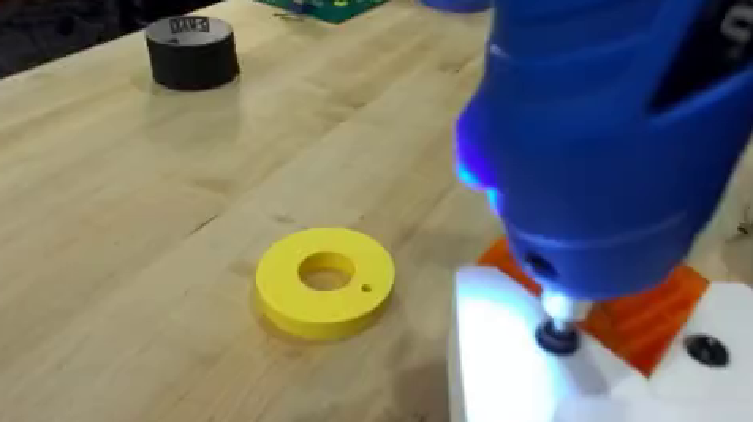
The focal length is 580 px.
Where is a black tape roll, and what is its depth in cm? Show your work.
Location: (192, 51)
Opposite edges: (149, 58), (235, 46)
Apparent size = √((235 - 149)² + (58 - 46)²) = 87 px
True size ≈ 8.2 cm
Depth = focal length · true size / apparent size = 580 · 8.2 / 87 = 54.7 cm
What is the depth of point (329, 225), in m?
0.431
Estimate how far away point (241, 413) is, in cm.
30.1
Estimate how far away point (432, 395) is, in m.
0.322
